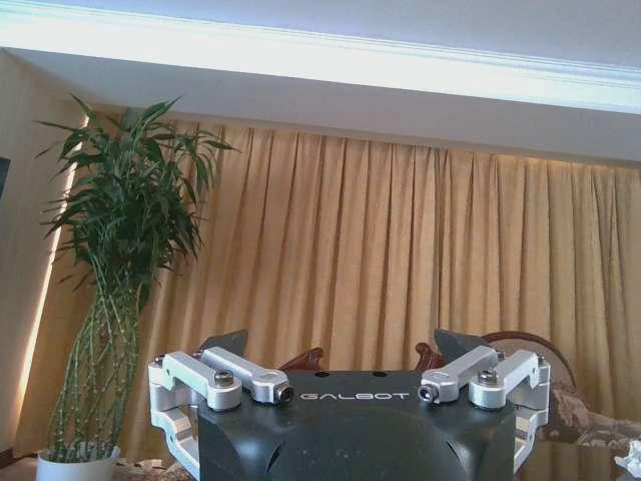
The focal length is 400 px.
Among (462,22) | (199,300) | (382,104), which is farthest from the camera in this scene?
(199,300)

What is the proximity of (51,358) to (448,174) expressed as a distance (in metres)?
2.909

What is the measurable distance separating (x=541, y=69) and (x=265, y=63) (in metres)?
1.453

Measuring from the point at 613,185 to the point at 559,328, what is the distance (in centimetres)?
115.1

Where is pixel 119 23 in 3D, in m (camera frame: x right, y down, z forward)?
(-1.063, -1.166, 2.057)

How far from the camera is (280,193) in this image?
2.749m

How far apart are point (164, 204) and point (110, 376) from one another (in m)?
0.924

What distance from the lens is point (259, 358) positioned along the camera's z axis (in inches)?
97.66

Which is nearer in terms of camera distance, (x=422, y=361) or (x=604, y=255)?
(x=422, y=361)

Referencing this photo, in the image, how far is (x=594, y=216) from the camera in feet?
9.145

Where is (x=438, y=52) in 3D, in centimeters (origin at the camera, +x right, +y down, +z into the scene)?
(60.9, -100.9, 205.3)

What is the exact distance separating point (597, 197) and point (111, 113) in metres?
3.481

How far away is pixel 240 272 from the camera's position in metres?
2.637

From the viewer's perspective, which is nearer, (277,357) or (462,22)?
(462,22)

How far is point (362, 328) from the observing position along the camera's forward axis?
2610 millimetres

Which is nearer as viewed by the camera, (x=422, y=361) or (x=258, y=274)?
(x=422, y=361)

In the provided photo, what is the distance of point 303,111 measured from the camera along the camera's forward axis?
7.907ft

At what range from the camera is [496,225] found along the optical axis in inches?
108.97

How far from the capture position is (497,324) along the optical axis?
8.503 ft

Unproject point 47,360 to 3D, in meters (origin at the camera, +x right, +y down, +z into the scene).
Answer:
(-1.725, 0.722, 2.460)

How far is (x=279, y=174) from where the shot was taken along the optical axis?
9.104 ft

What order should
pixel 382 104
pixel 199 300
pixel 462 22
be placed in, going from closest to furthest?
pixel 462 22 → pixel 382 104 → pixel 199 300

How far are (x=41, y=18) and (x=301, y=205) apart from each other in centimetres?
175.4
